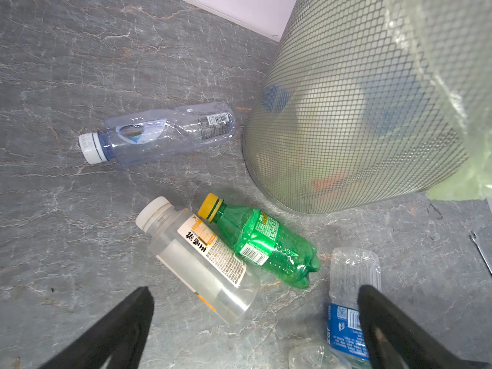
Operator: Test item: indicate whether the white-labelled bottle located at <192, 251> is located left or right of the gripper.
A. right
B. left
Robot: B.
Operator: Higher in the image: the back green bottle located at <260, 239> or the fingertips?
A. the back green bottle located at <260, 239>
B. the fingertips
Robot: A.
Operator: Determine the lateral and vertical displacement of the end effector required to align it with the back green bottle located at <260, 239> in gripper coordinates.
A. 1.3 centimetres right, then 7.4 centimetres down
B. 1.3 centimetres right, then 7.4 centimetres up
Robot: A.
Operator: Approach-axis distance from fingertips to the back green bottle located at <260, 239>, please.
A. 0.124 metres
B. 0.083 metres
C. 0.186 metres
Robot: A.
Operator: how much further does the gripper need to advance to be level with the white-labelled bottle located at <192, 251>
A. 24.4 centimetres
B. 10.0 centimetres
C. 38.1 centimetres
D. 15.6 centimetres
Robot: B.
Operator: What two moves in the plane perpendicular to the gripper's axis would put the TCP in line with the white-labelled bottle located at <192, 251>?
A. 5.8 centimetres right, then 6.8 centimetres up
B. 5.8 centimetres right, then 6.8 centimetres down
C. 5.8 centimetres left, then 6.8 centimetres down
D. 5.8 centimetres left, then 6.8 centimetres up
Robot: C.
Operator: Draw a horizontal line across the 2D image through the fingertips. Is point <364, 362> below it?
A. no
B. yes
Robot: B.
